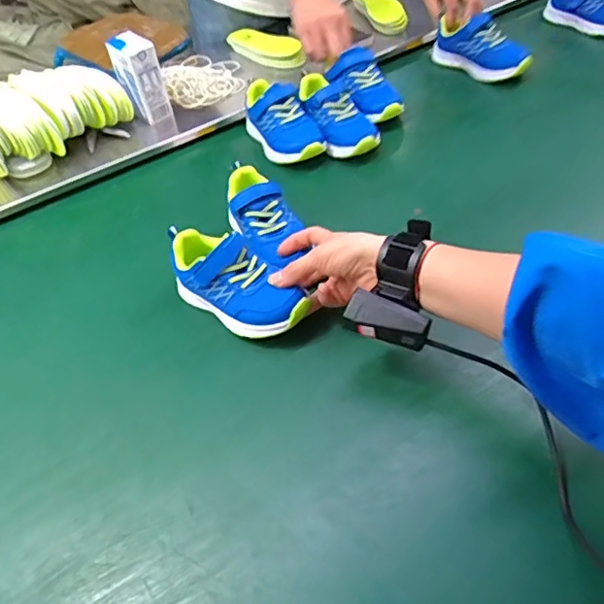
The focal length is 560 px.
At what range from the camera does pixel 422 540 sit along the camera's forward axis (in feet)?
1.357

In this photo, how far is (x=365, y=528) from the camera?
42.2 cm

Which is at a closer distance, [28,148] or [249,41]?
[28,148]

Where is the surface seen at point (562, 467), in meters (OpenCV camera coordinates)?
(0.201, 0.127, 0.431)

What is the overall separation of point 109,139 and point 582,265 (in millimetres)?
684

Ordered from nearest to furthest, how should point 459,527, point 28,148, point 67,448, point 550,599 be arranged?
point 550,599
point 459,527
point 67,448
point 28,148

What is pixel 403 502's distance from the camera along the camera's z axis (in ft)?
1.420

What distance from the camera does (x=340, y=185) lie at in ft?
2.488

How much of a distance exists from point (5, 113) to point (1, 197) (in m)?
0.130

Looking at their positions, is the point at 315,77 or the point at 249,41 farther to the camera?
the point at 249,41

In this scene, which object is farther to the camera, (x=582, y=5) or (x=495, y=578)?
(x=582, y=5)

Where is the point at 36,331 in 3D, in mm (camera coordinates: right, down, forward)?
(-271, 30, 573)

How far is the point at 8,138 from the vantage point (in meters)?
0.715

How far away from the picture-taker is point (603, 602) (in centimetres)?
36.9

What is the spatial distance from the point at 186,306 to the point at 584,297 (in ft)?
1.249

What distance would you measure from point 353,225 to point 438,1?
1.372 feet

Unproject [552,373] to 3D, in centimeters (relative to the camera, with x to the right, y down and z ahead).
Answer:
(17.3, 4.9, 38.8)

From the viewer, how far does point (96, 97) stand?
768 millimetres

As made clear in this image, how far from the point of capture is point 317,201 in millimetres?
776

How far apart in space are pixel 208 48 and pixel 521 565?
938 mm

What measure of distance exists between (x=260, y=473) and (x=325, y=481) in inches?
2.06

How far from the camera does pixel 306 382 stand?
0.506 m

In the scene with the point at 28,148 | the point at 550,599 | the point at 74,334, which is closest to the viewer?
the point at 550,599
